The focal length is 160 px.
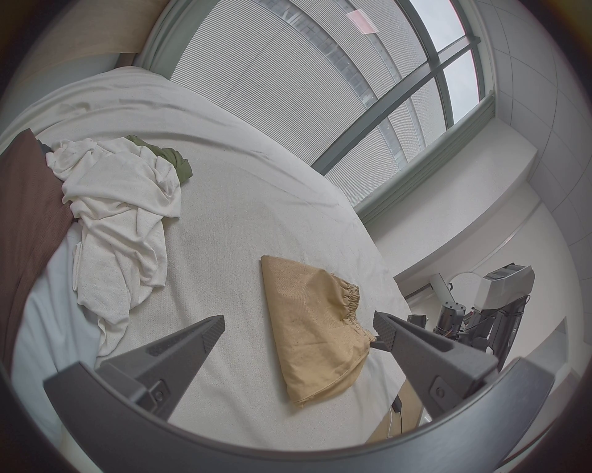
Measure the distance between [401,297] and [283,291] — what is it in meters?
1.014

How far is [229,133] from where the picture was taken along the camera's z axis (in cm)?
54.9

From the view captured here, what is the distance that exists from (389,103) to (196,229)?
5.200ft

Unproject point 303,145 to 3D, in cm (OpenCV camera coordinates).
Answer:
(7.0, -76.2, 122.8)

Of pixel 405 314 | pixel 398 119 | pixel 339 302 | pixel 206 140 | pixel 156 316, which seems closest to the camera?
pixel 156 316

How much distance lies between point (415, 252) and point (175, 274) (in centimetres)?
211.6

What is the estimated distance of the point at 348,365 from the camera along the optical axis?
0.217 meters

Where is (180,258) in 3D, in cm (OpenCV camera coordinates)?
(-16.6, 3.2, 19.9)

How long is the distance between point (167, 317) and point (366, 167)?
5.653 feet

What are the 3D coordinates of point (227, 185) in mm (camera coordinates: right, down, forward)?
(-167, -125, 364)

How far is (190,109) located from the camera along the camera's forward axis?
0.454m

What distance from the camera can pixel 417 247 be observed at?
5.228 ft

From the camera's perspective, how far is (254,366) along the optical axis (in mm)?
182

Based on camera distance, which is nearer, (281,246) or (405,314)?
(281,246)

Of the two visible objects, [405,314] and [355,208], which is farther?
[355,208]

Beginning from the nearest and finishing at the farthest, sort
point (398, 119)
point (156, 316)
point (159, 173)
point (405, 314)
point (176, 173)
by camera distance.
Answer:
1. point (156, 316)
2. point (159, 173)
3. point (176, 173)
4. point (405, 314)
5. point (398, 119)

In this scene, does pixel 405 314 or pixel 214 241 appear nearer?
pixel 214 241

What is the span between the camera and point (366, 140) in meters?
1.196

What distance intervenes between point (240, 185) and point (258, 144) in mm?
427

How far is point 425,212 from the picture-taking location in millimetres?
1559

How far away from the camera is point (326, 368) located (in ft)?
0.657

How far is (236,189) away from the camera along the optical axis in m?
0.381

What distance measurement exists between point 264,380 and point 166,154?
0.411 m
